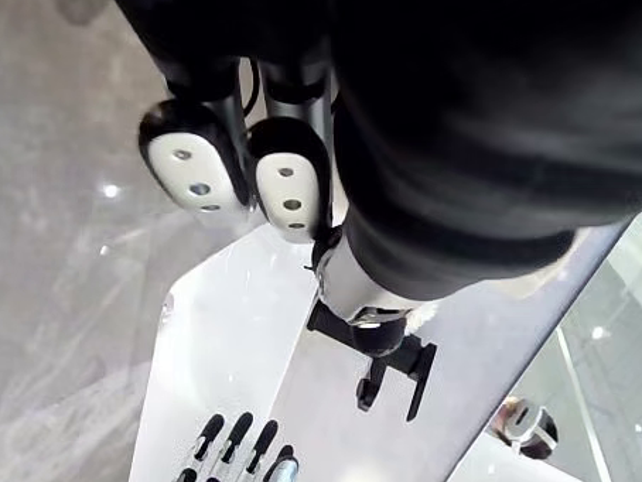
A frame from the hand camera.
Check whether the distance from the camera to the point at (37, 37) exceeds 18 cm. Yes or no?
No

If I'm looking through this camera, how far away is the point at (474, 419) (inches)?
24.7

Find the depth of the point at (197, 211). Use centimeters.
11.7

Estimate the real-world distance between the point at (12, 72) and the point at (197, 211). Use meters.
0.046

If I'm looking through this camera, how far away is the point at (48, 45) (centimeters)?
9.9

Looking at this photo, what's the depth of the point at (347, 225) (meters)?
0.093

